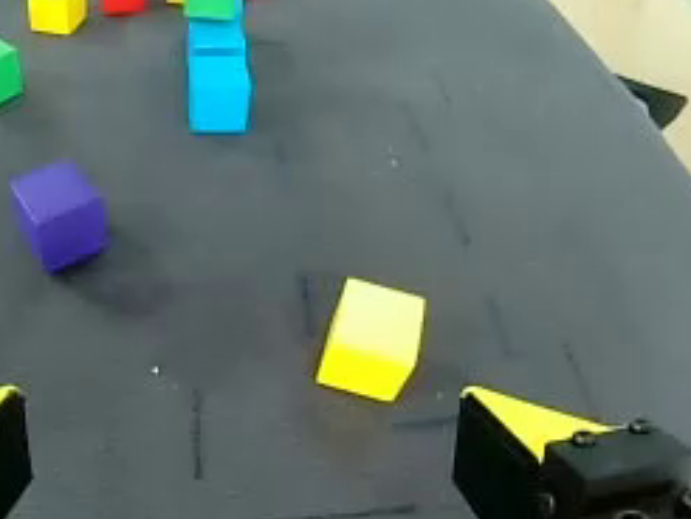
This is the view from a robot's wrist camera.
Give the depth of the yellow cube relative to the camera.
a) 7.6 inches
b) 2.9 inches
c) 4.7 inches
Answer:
a
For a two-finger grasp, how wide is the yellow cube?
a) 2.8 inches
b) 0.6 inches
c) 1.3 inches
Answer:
c
